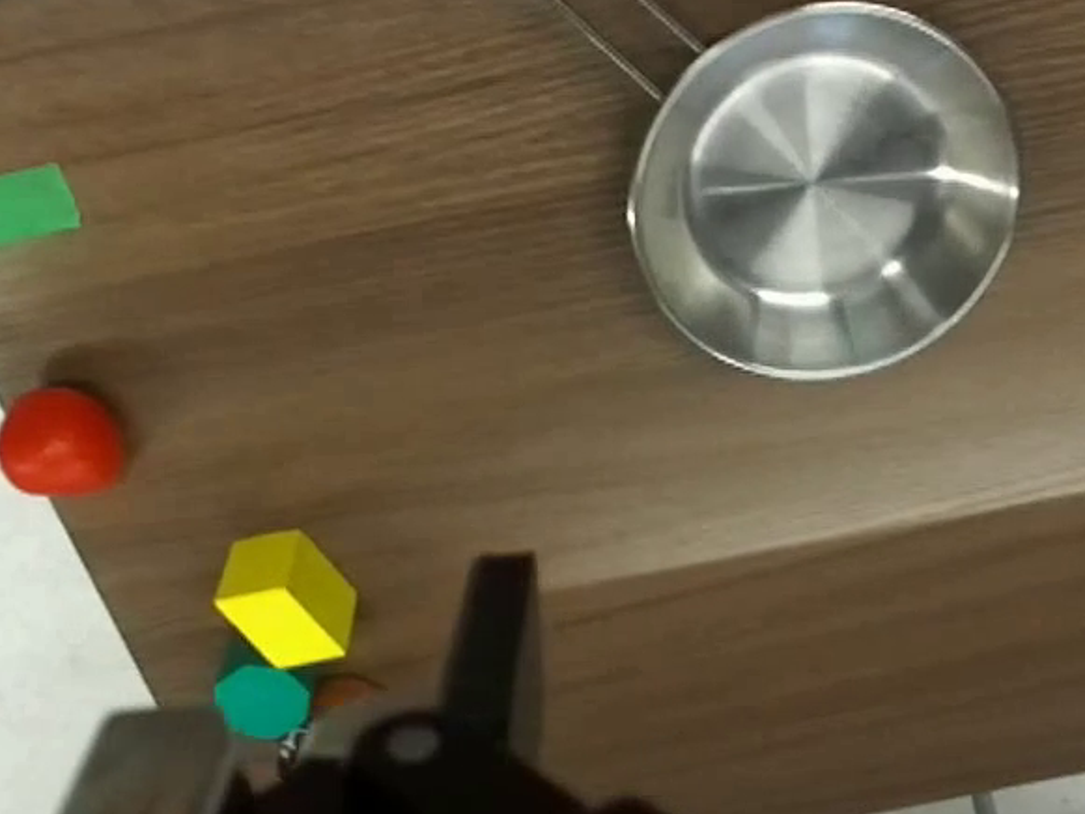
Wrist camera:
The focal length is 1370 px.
How wide does the yellow block measure? Tell me briefly.
About 1.7 in.
The silver pan @ <826, 183> and the yellow block @ <286, 598>: distance? Tell me briefly.
approx 10.0 in
What is the longest measurement of the yellow block? Tell me briefly.
I'd guess 2.4 in.
